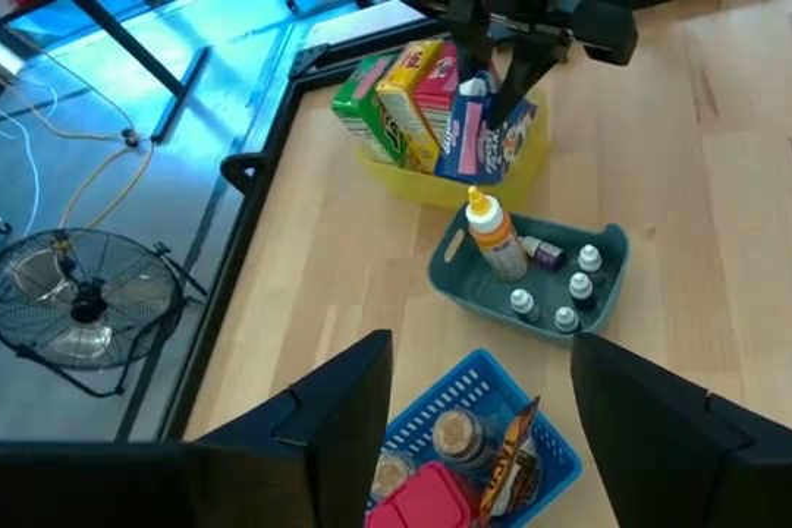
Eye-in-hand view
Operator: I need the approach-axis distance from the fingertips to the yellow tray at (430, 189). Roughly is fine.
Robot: 0.40 m
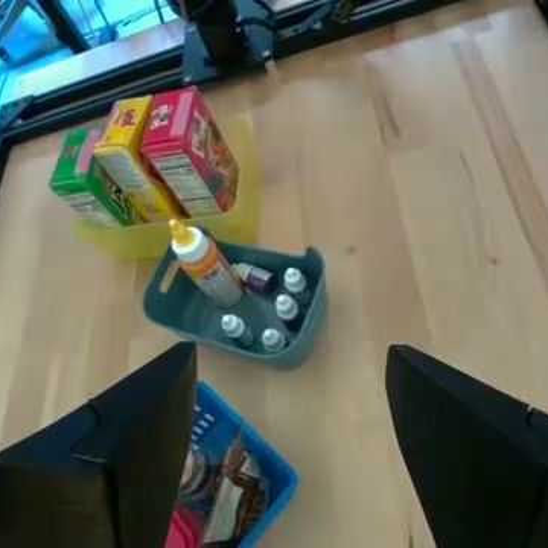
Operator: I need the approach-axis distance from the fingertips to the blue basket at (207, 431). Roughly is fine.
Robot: 0.25 m
